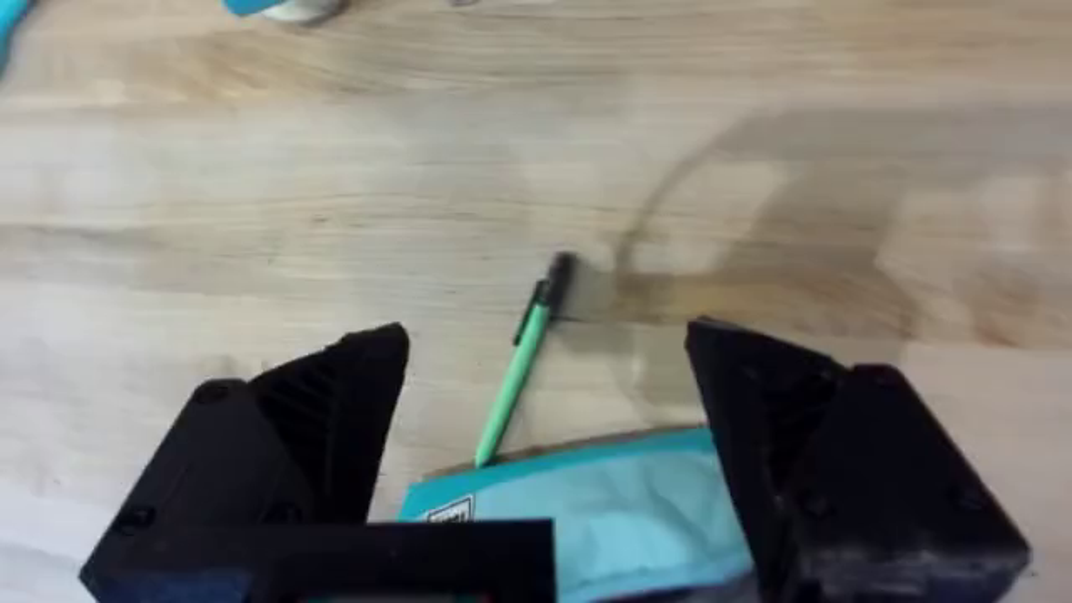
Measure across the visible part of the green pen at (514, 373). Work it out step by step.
True span ≈ 14.3 cm
Endpoints: (476, 464), (566, 253)
Apparent span = √((566 − 476)² + (464 − 253)²) = 229 px
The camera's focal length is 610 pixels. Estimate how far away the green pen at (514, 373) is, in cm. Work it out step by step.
Distance = focal length × true span / apparent span = 610 × 14.3 / 229 = 38.1 cm
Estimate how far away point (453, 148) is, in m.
0.379
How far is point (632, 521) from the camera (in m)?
0.290
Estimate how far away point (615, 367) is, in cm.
36.0
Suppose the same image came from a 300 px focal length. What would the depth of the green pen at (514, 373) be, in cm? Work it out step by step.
Distance = focal length × true span / apparent span = 300 × 14.3 / 229 = 18.7 cm
